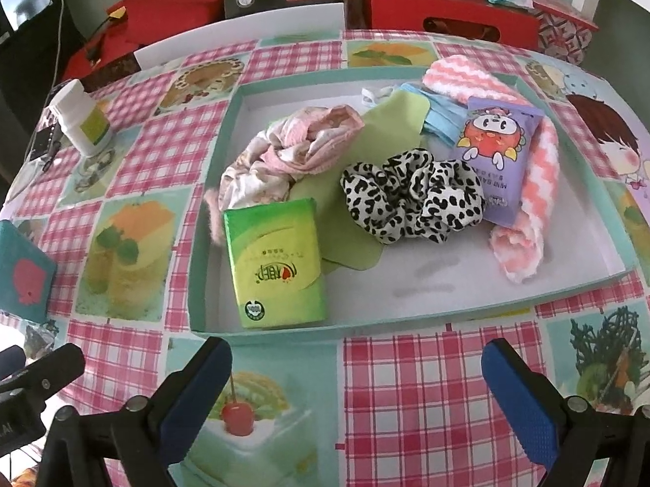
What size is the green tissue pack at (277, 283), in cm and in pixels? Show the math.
True size: about 6.4 cm
Endpoints: (268, 204), (283, 328)
Apparent size = sqrt((283 - 268)^2 + (328 - 204)^2) = 125 px
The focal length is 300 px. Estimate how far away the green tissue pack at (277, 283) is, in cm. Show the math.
Distance from the camera = focal length * true size / apparent size = 300 * 6.4 / 125 = 15.4 cm
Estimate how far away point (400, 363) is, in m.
0.161
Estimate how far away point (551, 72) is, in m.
0.322
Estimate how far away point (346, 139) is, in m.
0.160
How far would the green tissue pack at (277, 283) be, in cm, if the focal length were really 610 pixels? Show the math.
Distance from the camera = focal length * true size / apparent size = 610 * 6.4 / 125 = 31.2 cm
